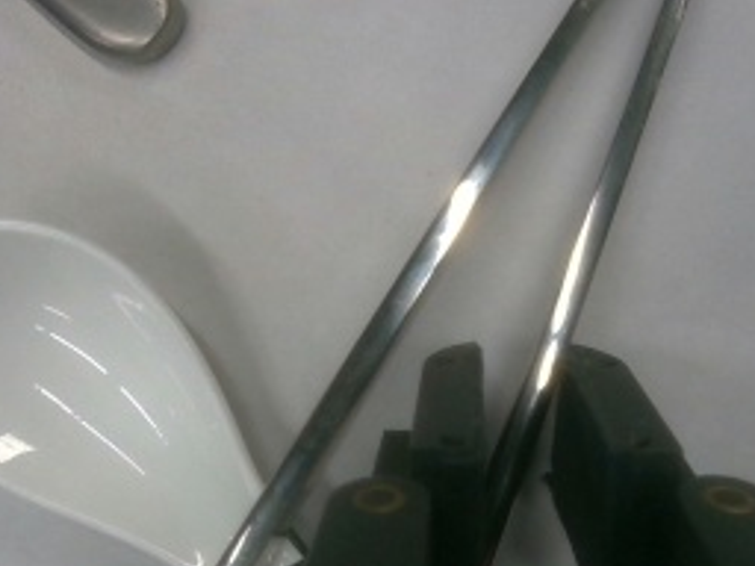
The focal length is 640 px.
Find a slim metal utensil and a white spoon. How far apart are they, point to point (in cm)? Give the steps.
Slim metal utensil: at (278, 502), depth: about 10.7 cm
White spoon: at (42, 367), depth: about 10.8 cm
Gap across the image: about 4.6 cm
Depth gap = 10.8 - 10.7 = 0.1 cm
Straight-line distance = sqrt(gap across the image^2 + depth gap^2) = sqrt(4.6^2 + 0.1^2) = 4.6 cm
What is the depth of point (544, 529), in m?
0.111
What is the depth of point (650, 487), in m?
0.069
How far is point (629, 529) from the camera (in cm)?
7.0
